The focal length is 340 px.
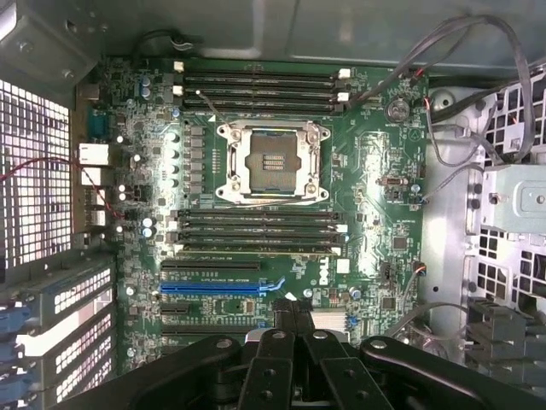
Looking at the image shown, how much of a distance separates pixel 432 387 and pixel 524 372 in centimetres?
23.4

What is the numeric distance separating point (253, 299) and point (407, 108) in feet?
0.748

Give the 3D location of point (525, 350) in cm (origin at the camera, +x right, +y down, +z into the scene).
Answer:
(19.2, 10.7, 25.2)

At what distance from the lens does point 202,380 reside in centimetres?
9.2

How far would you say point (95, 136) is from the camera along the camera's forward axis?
0.292 meters

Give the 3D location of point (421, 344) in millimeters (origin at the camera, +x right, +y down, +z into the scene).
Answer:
(146, 131, 324)

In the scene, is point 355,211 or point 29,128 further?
point 355,211

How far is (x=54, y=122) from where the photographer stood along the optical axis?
9.63 inches

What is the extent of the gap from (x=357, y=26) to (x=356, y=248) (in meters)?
0.186

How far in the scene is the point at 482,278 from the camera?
326 millimetres

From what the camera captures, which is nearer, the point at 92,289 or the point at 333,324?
the point at 92,289

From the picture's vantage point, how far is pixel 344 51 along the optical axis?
0.937ft

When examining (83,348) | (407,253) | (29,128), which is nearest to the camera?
(29,128)

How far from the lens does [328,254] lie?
1.029ft

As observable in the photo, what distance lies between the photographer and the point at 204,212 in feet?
0.999

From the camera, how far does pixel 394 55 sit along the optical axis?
0.289m

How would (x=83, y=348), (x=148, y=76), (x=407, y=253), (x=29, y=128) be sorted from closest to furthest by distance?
(x=29, y=128), (x=83, y=348), (x=148, y=76), (x=407, y=253)

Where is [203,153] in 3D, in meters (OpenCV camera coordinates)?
(-0.062, -0.050, 0.302)

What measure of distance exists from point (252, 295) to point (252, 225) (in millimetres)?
67

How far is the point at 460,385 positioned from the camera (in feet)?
0.264

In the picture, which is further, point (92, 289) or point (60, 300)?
point (92, 289)

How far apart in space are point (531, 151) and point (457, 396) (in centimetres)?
25.9

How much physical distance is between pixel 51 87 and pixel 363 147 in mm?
254
